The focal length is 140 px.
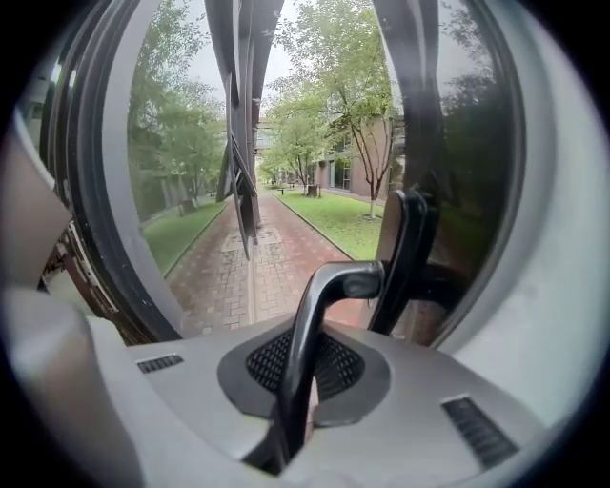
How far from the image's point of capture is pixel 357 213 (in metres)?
4.667

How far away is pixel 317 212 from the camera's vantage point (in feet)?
16.209

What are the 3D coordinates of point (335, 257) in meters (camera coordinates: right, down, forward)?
(0.485, 0.280, 2.347)

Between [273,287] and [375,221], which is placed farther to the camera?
[375,221]

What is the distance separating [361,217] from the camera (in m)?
4.163

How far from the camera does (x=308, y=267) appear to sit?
2.150 m

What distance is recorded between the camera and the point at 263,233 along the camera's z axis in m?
3.496

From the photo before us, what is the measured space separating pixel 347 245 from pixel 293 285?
4.558 ft

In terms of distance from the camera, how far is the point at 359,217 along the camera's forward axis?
13.694 ft

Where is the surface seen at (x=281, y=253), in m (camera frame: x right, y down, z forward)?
(-0.464, 0.220, 2.584)

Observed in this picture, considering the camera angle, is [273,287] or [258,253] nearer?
[273,287]

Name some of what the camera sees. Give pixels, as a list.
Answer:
- dark lever handle (329,287)

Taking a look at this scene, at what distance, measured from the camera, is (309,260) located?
2316 millimetres

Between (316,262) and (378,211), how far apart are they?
3.882 metres

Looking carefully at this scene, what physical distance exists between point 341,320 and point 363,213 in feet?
12.973

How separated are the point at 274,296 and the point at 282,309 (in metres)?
0.219

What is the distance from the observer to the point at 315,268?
83.27 inches
